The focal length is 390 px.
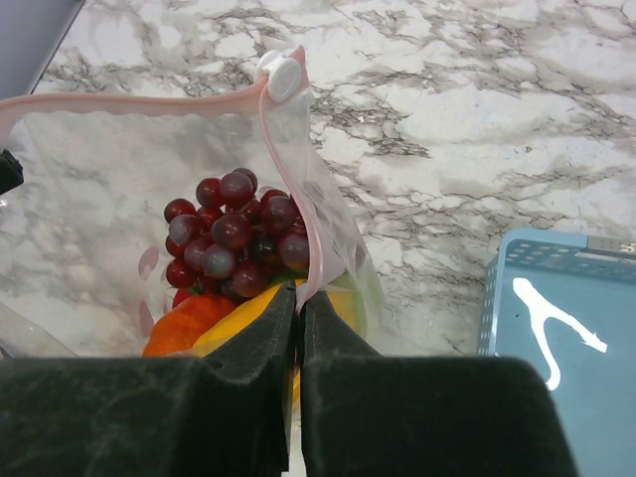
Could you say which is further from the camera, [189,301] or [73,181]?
[73,181]

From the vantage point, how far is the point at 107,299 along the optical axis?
0.452 metres

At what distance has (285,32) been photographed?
50.2 cm

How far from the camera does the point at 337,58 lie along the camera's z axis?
48.0 cm

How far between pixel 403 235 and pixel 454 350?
0.126 m

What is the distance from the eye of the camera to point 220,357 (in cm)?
7.9

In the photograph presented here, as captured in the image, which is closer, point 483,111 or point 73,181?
point 483,111

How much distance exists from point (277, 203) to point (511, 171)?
30.4 centimetres

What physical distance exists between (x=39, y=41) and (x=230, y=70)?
330mm

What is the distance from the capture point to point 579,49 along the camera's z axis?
43.4 cm

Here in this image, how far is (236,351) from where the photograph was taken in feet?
0.273

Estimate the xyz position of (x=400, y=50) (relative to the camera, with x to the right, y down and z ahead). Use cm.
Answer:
(9.7, -23.2, 46.9)

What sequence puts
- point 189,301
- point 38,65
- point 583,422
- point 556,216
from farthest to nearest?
point 38,65
point 556,216
point 583,422
point 189,301

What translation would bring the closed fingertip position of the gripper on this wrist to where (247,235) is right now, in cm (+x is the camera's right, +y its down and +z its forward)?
(-3.5, -2.3, 6.8)

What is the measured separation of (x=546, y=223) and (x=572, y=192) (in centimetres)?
4.4

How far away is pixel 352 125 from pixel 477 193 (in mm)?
160

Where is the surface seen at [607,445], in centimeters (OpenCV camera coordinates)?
(25.3, 18.1, 34.0)

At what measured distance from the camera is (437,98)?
1.465 ft

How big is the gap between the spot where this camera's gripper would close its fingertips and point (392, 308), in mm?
267

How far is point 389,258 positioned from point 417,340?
0.287 ft

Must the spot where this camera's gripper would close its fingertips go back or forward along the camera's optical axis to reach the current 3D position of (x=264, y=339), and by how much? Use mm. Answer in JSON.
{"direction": "back", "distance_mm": 59}

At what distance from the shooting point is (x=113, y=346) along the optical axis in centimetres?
43.7

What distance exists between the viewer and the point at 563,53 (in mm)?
436

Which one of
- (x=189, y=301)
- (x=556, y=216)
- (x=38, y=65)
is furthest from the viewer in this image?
(x=38, y=65)

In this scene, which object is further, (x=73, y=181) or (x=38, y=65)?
(x=38, y=65)

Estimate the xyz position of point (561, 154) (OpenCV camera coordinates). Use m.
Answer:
(0.256, -0.092, 0.409)

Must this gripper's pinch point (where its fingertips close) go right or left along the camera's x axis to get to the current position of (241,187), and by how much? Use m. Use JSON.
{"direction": "left", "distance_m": 0.039}
